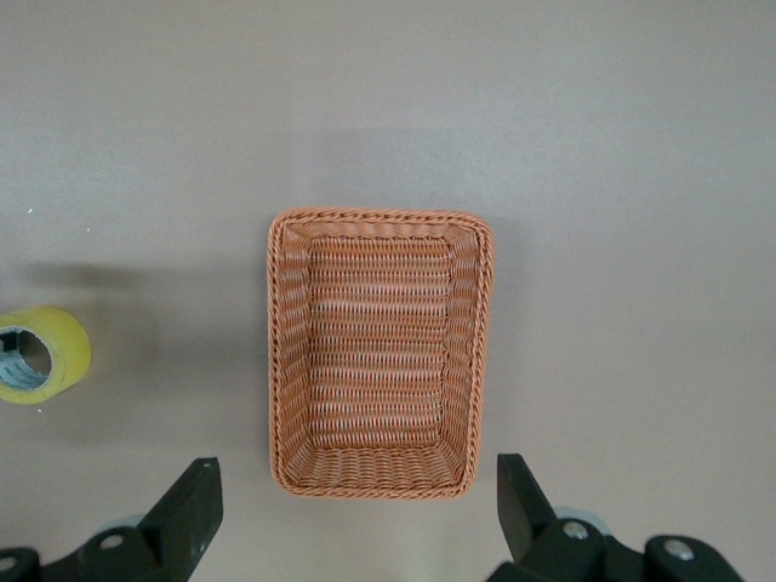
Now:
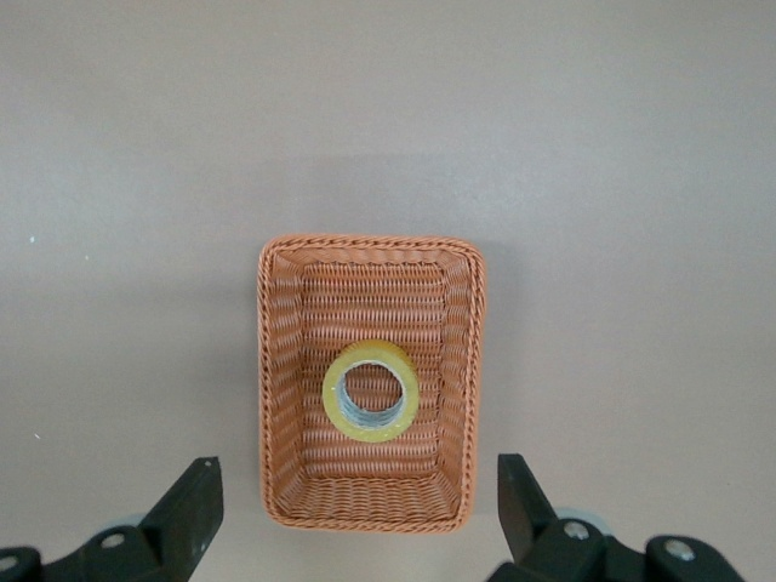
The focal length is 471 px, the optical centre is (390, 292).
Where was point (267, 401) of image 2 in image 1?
[276, 374]
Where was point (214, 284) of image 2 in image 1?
[220, 257]
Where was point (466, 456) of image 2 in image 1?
[471, 425]
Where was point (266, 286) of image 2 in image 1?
[276, 260]
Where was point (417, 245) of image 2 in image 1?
[427, 219]
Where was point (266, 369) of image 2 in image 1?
[275, 341]
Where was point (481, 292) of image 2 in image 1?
[489, 266]
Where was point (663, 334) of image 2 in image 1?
[660, 308]
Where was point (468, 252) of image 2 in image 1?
[477, 227]
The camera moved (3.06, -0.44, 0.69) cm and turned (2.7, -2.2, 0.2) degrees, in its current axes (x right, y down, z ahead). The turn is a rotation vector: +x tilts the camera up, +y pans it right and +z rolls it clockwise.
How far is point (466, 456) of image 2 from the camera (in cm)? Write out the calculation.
Match in image 1: (471, 425)
Lens distortion: small
Corrected for the turn = (471, 425) rotated by (-2.7, 2.2, -0.2) degrees = (492, 450)
Parallax in x = 492 - 466 = 26 px
Pixels from centre = 492 - 390 = 102 px
Depth = (focal length · move right - pixels from centre · move ahead) / parallax = (471 · 3.06 - 102 · 0.69) / 26 = (1441.26 - 70.38) / 26 = 1370.88 / 26 = 52.7 cm
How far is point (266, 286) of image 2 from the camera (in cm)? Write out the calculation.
Match in image 1: (276, 260)
Lens distortion: small
Corrected for the turn = (276, 260) rotated by (-2.7, 2.2, -0.2) degrees = (295, 283)
Parallax in x = 295 - 266 = 29 px
Pixels from centre = 295 - 390 = -95 px
Depth = (focal length · move right - pixels from centre · move ahead) / parallax = (471 · 3.06 - (-95) · 0.69) / 29 = (1441.26 - (-65.55)) / 29 = 1506.81 / 29 = 52.0 cm
